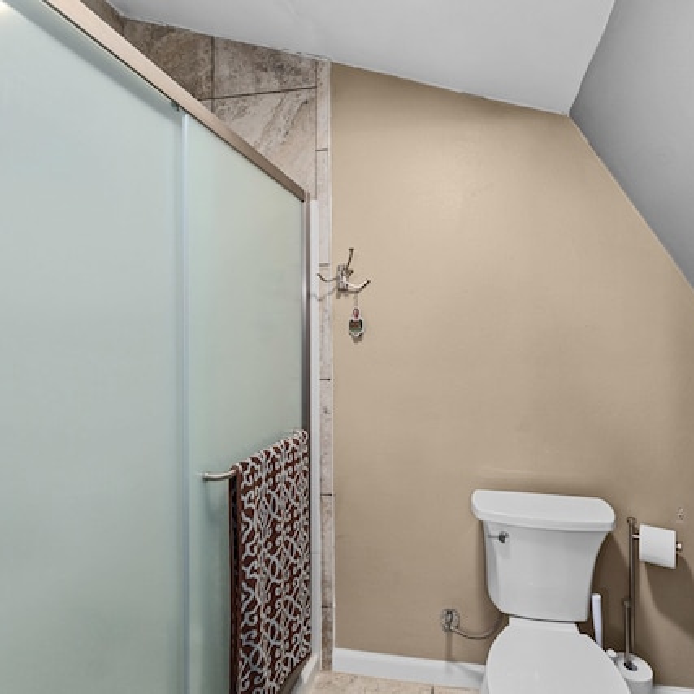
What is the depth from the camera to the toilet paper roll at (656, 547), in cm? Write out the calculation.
Edges: (637, 537), (681, 547)
True span parallel to the image plane ~ 14.1 cm
Span in the image = sqrt((681 - 637)**2 + (547 - 537)**2) = 45 px
Focal length ~ 460 px
Distance from the camera = focal length * true span / span in the image = 460 * 14.1 / 45 = 144.1 cm
